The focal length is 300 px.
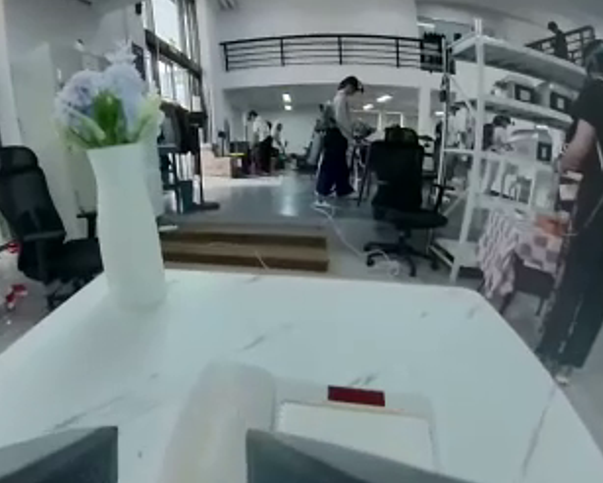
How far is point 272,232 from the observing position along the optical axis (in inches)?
110.88

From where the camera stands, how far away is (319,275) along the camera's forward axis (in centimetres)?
248.1

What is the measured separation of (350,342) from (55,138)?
2204 millimetres

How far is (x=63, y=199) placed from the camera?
5.453ft

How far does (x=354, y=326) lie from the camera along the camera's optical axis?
0.40 m

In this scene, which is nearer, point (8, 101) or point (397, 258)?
point (8, 101)

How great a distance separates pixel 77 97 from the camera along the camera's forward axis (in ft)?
0.84

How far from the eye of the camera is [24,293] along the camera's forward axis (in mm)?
1359

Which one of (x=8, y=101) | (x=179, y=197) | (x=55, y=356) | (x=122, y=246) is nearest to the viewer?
(x=55, y=356)

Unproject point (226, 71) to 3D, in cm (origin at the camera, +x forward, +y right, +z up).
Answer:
(563.1, -125.6, 344.6)

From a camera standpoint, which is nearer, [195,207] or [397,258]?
[397,258]

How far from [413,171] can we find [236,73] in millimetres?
4450

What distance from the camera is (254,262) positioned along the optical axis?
2458mm

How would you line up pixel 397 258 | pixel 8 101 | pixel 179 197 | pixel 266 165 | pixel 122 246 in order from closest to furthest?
pixel 122 246
pixel 8 101
pixel 397 258
pixel 179 197
pixel 266 165

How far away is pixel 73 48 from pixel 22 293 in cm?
184.5

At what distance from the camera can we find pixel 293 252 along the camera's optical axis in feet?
8.65

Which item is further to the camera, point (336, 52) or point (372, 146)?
point (336, 52)

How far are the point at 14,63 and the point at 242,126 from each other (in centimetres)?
448.2

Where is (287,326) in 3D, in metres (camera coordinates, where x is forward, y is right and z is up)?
(0.388, -0.014, -0.111)

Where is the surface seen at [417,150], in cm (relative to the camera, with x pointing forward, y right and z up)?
(278.8, 104.7, 80.5)

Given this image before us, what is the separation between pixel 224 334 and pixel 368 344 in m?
0.18

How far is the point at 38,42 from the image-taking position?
63.25 inches

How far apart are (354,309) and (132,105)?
40.2 cm
